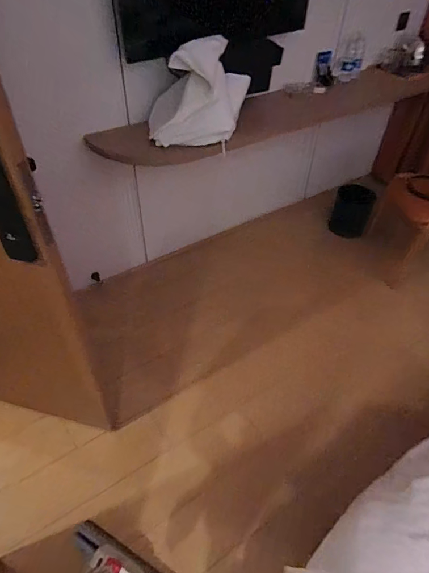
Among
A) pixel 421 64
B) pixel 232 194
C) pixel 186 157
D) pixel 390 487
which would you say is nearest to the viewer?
pixel 390 487

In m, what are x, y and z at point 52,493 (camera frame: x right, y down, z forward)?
(-0.575, 0.733, 1.379)

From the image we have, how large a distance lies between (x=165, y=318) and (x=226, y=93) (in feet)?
3.397

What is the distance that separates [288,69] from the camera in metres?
1.991

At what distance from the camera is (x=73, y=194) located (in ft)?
5.689

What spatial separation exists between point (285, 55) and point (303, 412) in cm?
171.3

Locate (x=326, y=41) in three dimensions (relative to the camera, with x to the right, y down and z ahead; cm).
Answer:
(54.9, -120.0, 190.6)

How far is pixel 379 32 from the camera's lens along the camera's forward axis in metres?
1.977

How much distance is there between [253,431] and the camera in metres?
1.515

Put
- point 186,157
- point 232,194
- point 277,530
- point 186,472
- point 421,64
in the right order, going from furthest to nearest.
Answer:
1. point 232,194
2. point 421,64
3. point 186,157
4. point 186,472
5. point 277,530

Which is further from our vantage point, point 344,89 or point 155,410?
point 344,89

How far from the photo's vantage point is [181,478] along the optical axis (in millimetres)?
1387

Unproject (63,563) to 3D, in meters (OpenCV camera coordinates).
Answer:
(-0.468, 0.860, 1.209)

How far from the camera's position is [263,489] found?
135.4 centimetres

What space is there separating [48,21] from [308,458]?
1.718m

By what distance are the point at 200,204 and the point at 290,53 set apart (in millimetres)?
997

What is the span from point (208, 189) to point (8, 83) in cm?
139.5

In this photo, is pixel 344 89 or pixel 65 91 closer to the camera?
pixel 65 91

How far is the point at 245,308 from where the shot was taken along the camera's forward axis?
2.090 m

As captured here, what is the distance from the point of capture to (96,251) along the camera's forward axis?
1928mm

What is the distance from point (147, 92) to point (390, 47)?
52.80 inches

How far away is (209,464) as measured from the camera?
4.716 ft

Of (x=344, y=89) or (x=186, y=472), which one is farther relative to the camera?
(x=344, y=89)
